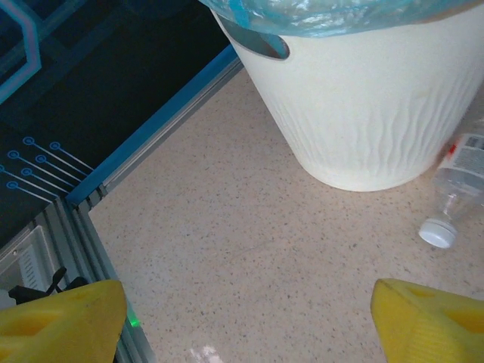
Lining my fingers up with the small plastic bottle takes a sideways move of 23 cm to the right.
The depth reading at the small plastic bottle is 31 cm.
